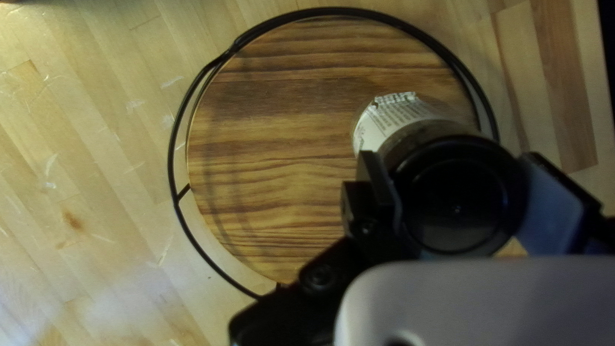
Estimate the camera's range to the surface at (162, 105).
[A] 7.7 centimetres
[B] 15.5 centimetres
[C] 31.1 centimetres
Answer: C
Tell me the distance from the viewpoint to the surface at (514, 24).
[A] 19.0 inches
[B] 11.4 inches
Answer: B
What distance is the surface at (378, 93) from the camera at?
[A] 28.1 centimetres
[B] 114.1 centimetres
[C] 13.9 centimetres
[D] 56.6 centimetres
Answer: A
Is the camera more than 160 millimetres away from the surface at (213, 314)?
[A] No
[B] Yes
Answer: B
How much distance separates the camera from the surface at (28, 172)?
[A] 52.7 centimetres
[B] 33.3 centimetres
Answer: B
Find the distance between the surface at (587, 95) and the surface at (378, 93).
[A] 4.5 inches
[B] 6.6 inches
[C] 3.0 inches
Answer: B
